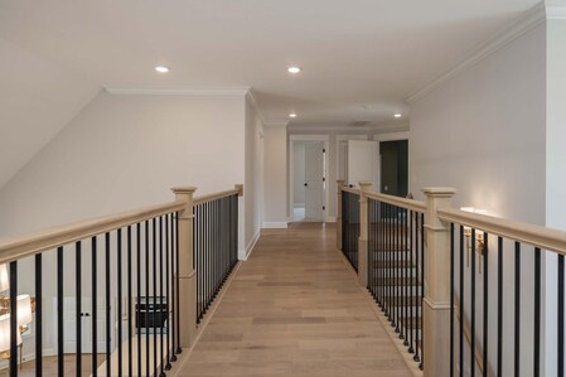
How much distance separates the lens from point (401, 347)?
87.6 inches

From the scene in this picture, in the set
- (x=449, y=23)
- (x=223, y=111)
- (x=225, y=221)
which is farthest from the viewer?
(x=223, y=111)

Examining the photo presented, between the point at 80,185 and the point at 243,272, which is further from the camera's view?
the point at 80,185

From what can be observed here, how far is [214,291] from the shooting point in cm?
329

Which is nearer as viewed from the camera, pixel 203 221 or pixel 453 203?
pixel 203 221

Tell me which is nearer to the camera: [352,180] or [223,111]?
[223,111]

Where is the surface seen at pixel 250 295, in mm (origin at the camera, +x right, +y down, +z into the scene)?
(-288, 975, 3271)

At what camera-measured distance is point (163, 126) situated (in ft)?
15.5

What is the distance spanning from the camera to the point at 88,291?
18.2 feet

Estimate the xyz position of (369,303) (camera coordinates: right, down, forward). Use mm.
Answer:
(740, 963, 2954)

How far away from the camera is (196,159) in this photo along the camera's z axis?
4710 millimetres

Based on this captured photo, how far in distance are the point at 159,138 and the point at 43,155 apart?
1491mm

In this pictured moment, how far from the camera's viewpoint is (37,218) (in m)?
4.78

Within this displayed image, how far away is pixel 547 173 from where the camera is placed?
2.36 m

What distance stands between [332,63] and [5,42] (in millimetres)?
2928

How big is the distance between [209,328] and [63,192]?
3.32 metres

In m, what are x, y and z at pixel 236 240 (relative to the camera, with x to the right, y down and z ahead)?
(-0.57, 0.64, 4.48)

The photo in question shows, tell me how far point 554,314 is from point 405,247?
109cm

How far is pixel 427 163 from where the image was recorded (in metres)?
4.69

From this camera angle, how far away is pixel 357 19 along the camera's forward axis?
254 centimetres

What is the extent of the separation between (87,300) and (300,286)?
13.5 ft

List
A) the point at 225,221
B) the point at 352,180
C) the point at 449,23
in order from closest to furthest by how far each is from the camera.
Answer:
the point at 449,23 → the point at 225,221 → the point at 352,180

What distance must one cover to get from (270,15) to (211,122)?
234cm
